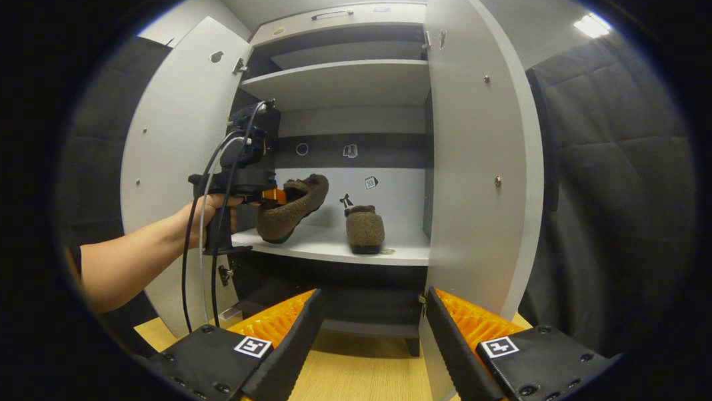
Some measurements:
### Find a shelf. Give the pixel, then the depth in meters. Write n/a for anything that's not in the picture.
(322, 245), 0.442 m

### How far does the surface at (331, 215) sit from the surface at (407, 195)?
0.245 m.

